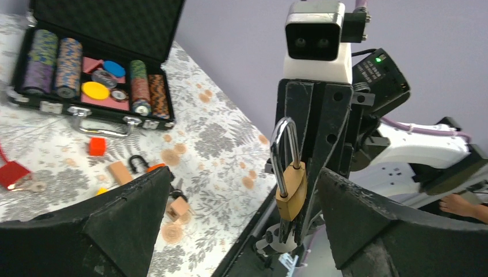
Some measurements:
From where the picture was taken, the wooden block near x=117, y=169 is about 18.1 inches away.
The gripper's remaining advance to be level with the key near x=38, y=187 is 4.2 inches.
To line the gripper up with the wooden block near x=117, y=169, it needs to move 9.3 inches left.
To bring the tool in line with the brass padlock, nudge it right.
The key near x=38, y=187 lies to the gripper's left.
